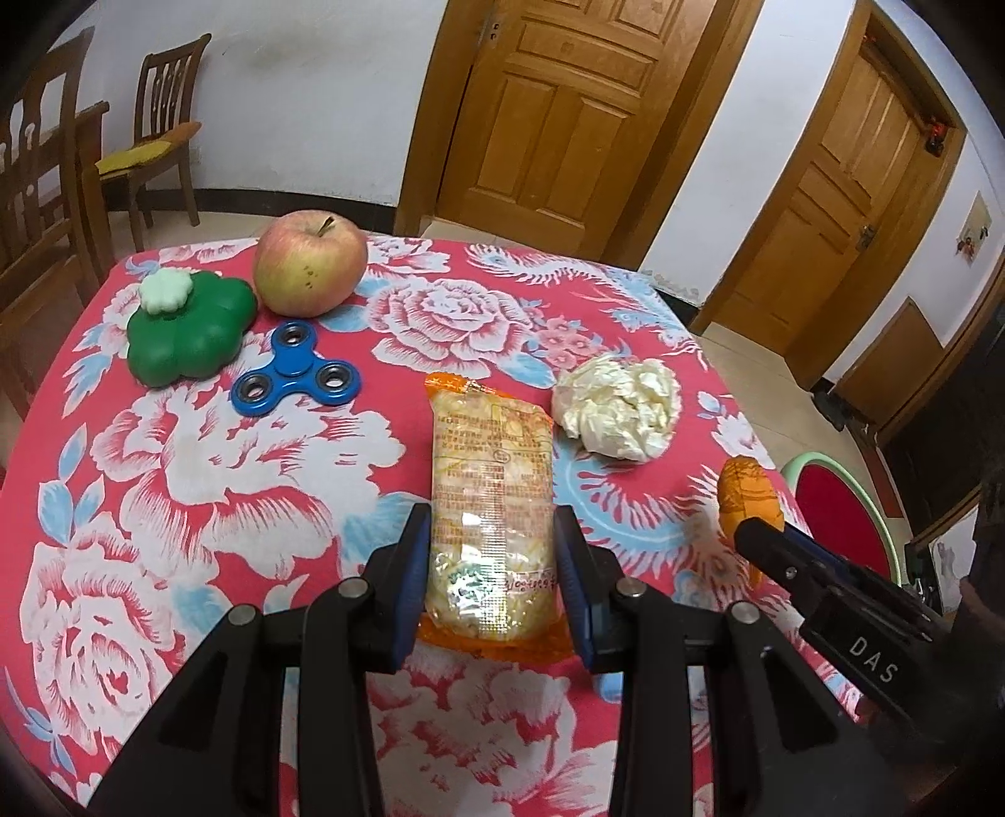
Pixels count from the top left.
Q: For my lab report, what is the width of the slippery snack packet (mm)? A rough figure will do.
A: 38 millimeters
